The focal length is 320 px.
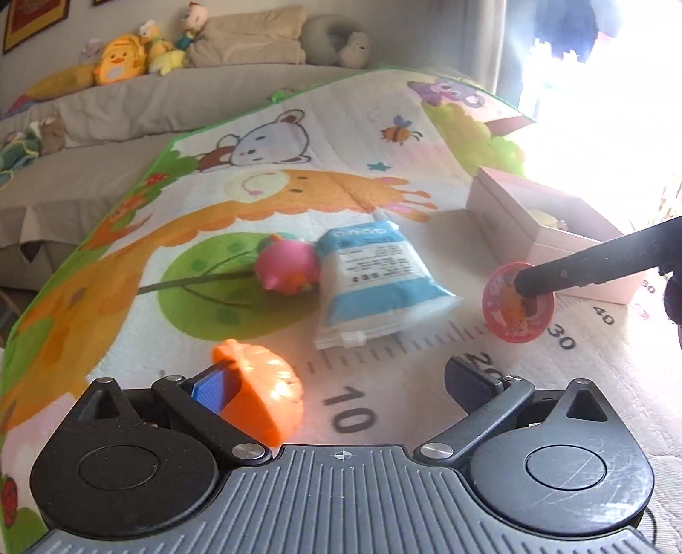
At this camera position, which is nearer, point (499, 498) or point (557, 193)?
point (499, 498)

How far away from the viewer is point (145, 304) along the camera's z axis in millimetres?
210

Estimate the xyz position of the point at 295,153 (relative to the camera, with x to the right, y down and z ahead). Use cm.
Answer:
(-9.5, -26.1, 61.4)

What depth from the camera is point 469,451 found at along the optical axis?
0.062m

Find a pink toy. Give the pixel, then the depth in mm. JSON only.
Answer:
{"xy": [288, 269], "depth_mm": 216}

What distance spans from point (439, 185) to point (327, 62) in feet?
3.058

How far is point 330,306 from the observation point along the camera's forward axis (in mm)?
190

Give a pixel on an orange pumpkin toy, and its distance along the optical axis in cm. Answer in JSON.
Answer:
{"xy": [260, 388], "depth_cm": 11.7}

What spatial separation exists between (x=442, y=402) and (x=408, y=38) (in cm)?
151.8

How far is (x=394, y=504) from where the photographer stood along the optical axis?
4.5cm

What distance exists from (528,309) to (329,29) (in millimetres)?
1349

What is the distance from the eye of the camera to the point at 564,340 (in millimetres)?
223

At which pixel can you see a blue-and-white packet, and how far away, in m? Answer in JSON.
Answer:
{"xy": [375, 281], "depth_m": 0.196}

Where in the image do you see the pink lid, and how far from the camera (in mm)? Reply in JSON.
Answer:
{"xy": [512, 315], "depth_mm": 201}

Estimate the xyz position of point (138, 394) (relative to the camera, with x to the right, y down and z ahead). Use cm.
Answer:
(-6.5, 3.7, 8.2)

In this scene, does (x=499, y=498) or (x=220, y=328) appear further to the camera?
(x=220, y=328)

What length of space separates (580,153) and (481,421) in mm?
744

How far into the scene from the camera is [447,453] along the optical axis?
6.0cm

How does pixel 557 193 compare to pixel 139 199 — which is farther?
pixel 139 199

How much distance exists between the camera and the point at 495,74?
0.776 metres

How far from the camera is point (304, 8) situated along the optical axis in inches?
39.54
